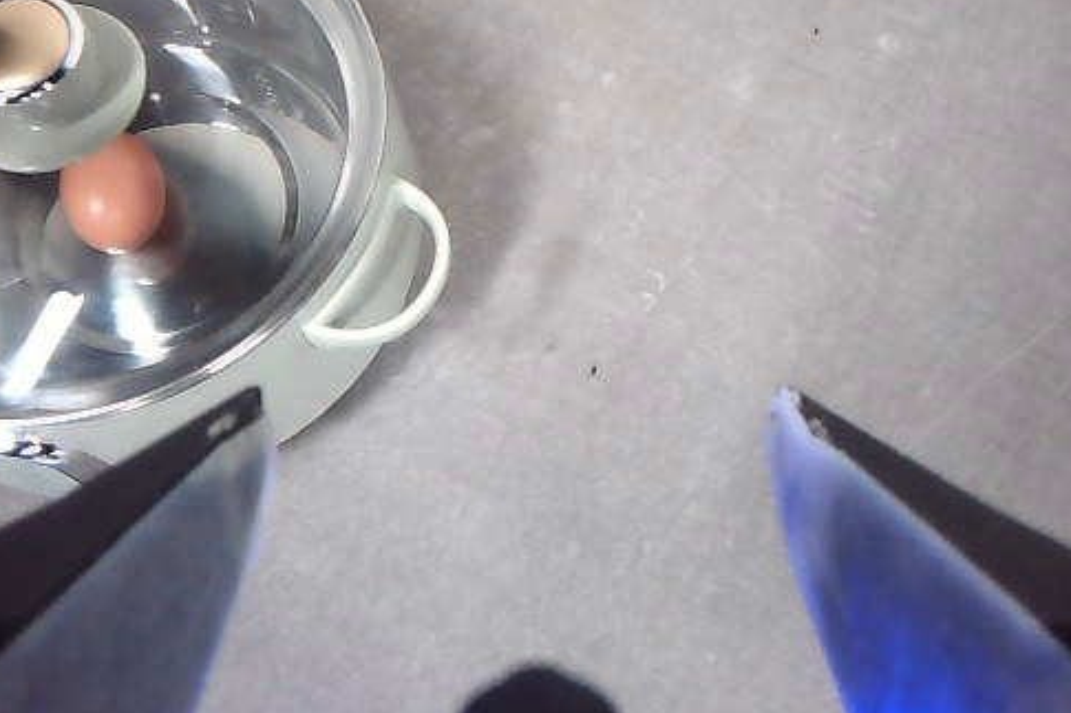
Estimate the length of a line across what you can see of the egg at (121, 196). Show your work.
Physical size ≈ 4.3 cm
Edge pixels: (72, 226), (163, 172)
Size in the image = sqrt((163 - 72)^2 + (226 - 172)^2) = 106 px
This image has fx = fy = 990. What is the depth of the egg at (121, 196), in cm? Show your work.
Depth = focal length * physical size / size in the image = 990 * 4.3 / 106 = 40.2 cm
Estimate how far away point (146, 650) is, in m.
0.084
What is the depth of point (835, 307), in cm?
50.1
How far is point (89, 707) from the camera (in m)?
0.076
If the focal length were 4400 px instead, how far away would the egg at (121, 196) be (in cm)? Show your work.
Depth = focal length * physical size / size in the image = 4400 * 4.3 / 106 = 178.5 cm
